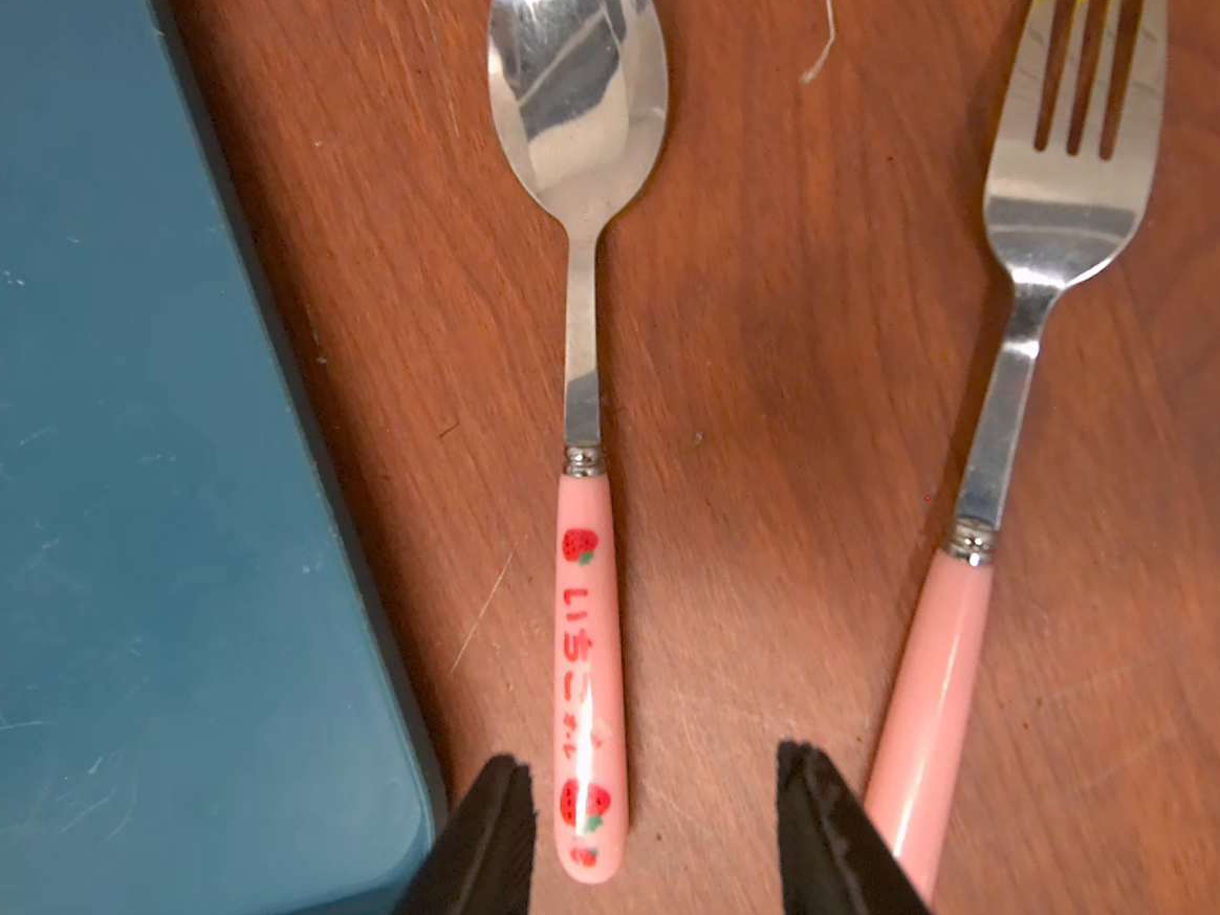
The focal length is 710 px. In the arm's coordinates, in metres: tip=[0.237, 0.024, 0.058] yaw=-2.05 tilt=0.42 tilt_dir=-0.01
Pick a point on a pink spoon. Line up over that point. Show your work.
Pink spoon: at (582, 387)
Where the gripper would land: (716, 644)
Error right in the image ≈ -0.026 m
Error up in the image ≈ 0.048 m
Image right, in the arm's axes = (cos(yaw), sin(yaw)) = (cos(-2.05), sin(-2.05)) = (-0.461, -0.887)
Image up, in the arm's axes = (-sin(yaw), cos(yaw)) = (0.887, -0.461)
Move = error right × image right + error up × image up = -0.026 × (-0.461, -0.887) + 0.048 × (0.887, -0.461) = (0.055, 0.001) m
New position = tip + move = (0.237, 0.024) + (0.055, 0.001) = (0.292, 0.025) m
Length of the move = √(0.055² + 0.001²) = 0.055 m
Lined up already (within 0.02 m)? 0.055 ≥ 0.02, so no
